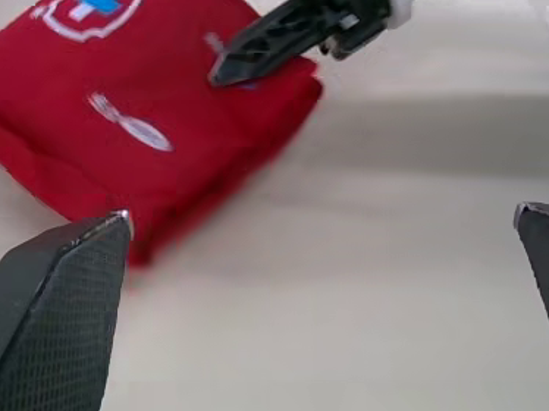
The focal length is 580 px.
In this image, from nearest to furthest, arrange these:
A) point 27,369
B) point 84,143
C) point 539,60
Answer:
1. point 27,369
2. point 84,143
3. point 539,60

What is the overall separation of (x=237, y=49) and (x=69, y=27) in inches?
3.79

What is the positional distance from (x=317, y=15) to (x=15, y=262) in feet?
0.887

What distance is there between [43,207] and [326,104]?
0.614 ft

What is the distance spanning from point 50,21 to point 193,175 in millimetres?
127

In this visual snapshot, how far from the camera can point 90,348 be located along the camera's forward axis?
0.083 metres

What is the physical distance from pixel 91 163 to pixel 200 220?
66mm

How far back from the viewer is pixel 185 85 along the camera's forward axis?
1.032 ft

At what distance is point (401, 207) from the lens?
316 millimetres

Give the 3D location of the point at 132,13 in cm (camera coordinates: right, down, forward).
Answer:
(-8.0, -10.8, 31.9)

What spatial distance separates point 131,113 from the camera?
303mm

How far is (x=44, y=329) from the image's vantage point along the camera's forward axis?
0.068 metres

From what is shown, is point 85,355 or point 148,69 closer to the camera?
point 85,355

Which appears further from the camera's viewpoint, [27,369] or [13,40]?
[13,40]

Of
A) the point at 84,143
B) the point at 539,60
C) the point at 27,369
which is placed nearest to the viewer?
the point at 27,369

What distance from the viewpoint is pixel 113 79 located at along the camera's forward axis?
306 mm

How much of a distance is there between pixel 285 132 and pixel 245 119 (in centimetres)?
3.3

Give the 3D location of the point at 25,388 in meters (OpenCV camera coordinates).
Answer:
(-0.027, 0.020, 0.063)

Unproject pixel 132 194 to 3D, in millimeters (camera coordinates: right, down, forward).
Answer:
(-71, -6, 291)

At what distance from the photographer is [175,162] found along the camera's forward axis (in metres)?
0.298

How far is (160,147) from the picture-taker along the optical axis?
0.981ft

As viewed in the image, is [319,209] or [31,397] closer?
[31,397]

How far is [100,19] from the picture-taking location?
0.319m
